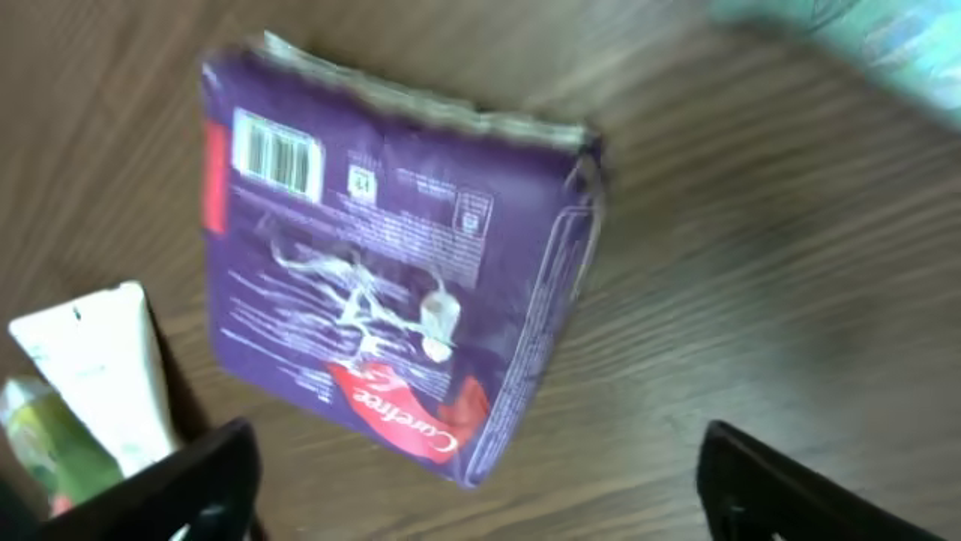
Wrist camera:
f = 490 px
Measured from the fingertips, the green packet @ (895,36) is 16 cm away.
